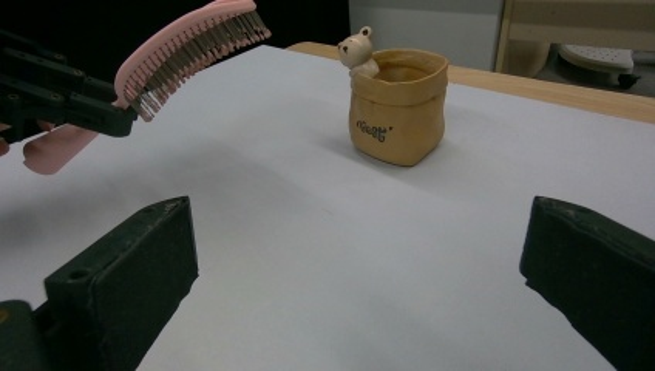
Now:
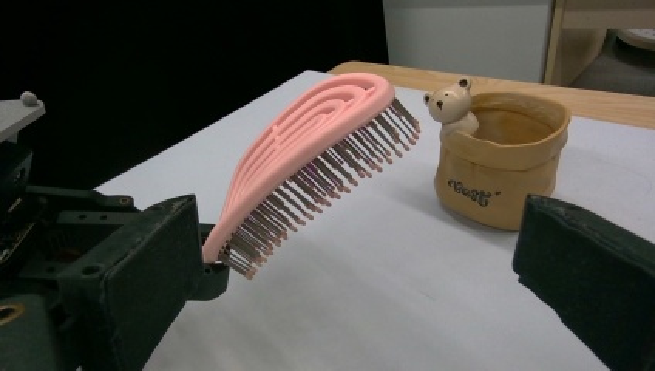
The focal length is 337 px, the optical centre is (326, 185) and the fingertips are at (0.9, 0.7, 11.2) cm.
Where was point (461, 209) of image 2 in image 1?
[367, 148]
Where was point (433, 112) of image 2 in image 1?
[342, 57]
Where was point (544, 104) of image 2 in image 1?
[433, 59]
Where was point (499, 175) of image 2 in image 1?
[391, 111]
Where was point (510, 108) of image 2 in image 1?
[411, 64]
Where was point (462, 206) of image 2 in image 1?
[367, 145]
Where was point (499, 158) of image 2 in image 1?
[389, 95]
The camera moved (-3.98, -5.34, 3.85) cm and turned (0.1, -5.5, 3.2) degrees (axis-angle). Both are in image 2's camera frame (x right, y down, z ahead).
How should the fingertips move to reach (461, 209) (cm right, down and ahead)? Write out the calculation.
In image 1: (367, 148)
Lens distortion: small
With the camera's turn undone = (367, 148) rotated by (-0.1, 5.5, -3.2) degrees = (398, 145)
Shift in y = 145 − 209 = -64 px
Pixels from centre = 145 − 185 = -40 px
Depth = (focal length × move down − pixels from centre × move ahead) / shift = (337 × (-5.34) − (-40) × 3.85) / (-64) = (-1799.58 − (-154)) / (-64) = -1645.58 / (-64) = 25.7 cm
Right of the camera = (x − centre x) × depth / focal length = (461 − 326) × 25.7 / 337 = 10.3 cm
Down from the camera = (y − centre y) × depth / focal length = (209 − 185) × 25.7 / 337 = 1.8 cm
From the fingertips = (right, down, depth) − fingertips = (10.3, 1.8, 25.7) − (0.9, 0.7, 11.2) = (9.4, 1.1, 14.5) cm
Is that point where the fingertips would close? no
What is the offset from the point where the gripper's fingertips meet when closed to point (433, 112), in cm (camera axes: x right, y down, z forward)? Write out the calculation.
In image 1: (342, 57)
Lens distortion: small
With the camera's turn undone = (342, 57) rotated by (-0.1, 5.5, -3.2) degrees = (367, 55)
Shift in x = 367 − 433 = -66 px
Pixels from centre = 367 − 326 = 41 px
Depth = (focal length × move right − pixels from centre × move ahead) / shift = (337 × (-3.98) − 41 × 3.85) / (-66) = (-1341.26 − 157.85) / (-66) = -1499.11 / (-66) = 22.7 cm
Right of the camera = (x − centre x) × depth / focal length = (433 − 326) × 22.7 / 337 = 7.2 cm
Down from the camera = (y − centre y) × depth / focal length = (112 − 185) × 22.7 / 337 = -4.9 cm
From the fingertips = (right, down, depth) − fingertips = (7.2, -4.9, 22.7) − (0.9, 0.7, 11.2) = (6.3, -5.6, 11.5) cm
Is that point where the fingertips would close? no
